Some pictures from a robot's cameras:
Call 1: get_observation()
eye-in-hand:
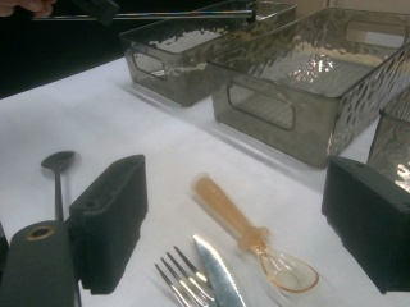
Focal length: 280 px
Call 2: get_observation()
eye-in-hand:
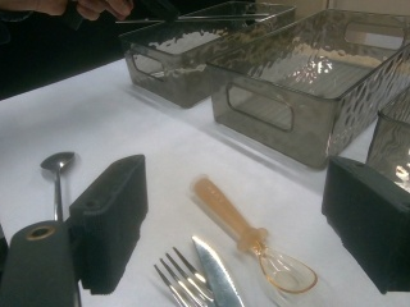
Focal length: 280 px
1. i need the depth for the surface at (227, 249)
210 mm.
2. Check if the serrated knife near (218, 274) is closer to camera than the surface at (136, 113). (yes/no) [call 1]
Yes.
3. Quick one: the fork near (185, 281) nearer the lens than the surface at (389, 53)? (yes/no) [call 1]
Yes.
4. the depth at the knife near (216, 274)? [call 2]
191 mm.
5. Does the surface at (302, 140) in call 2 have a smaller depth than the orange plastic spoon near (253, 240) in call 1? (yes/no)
No.
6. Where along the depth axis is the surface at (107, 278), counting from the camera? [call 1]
70 mm.
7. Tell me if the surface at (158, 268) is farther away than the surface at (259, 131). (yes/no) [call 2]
No.
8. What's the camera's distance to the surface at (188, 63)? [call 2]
351 mm.
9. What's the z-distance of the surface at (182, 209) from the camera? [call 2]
246 mm.
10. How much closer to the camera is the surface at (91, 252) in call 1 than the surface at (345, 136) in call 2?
194 mm.
